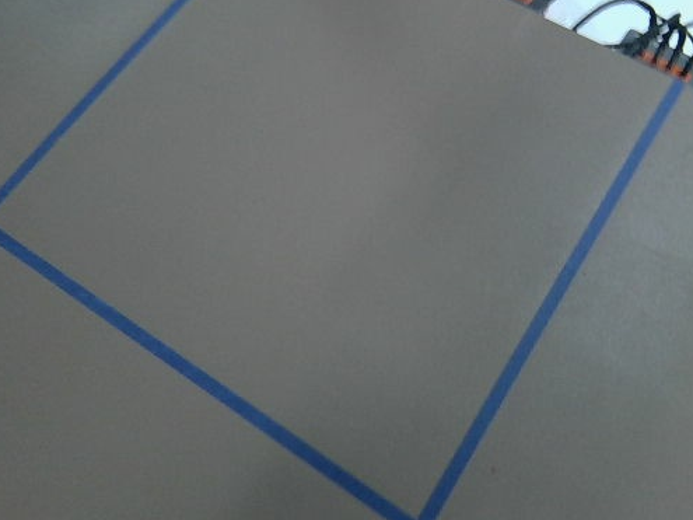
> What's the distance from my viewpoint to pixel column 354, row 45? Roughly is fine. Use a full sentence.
The distance between the lens and pixel column 354, row 45 is 54 centimeters.
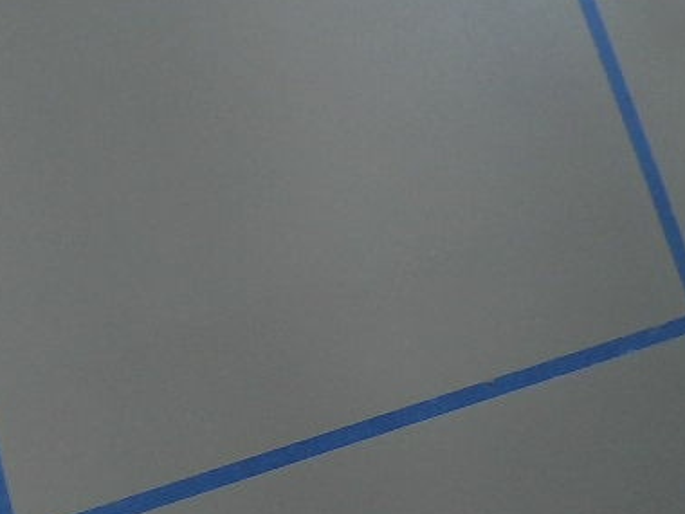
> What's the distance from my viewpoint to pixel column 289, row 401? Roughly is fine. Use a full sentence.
The distance between the lens and pixel column 289, row 401 is 46 centimeters.
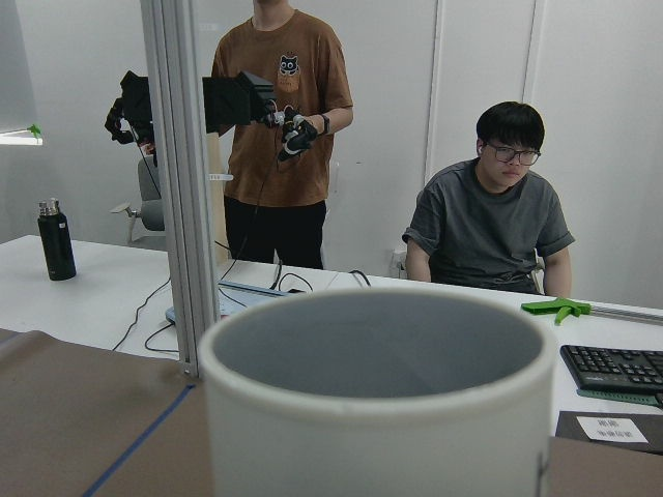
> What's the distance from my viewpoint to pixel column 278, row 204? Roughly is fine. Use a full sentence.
The distance between the lens and pixel column 278, row 204 is 175 centimeters.
